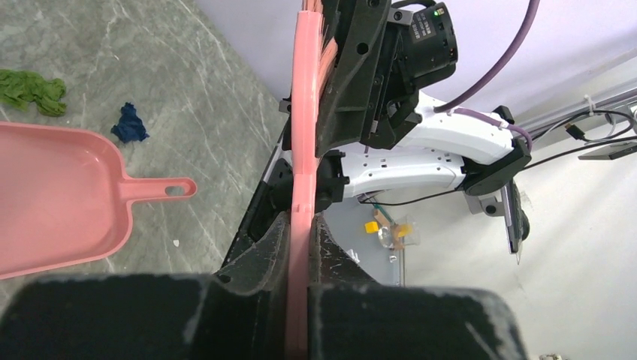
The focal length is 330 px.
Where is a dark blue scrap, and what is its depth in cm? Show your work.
Position in the image: (129, 124)
Edges: (112, 133), (140, 118)
Size in pixels = √((140 − 112)² + (133 − 118)²) = 32 px
Actual size ≈ 3.7 cm
Distance from the camera = focal length × actual size ÷ size in pixels = 330 × 3.7 ÷ 32 = 38.2 cm
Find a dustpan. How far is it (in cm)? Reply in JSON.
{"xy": [52, 195], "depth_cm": 31.8}
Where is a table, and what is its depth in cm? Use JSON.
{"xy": [188, 90], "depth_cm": 52.3}
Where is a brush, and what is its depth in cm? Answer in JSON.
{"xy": [303, 135], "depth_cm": 13.6}
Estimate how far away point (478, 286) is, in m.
1.33
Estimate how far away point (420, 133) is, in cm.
39.5
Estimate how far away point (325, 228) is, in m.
0.12
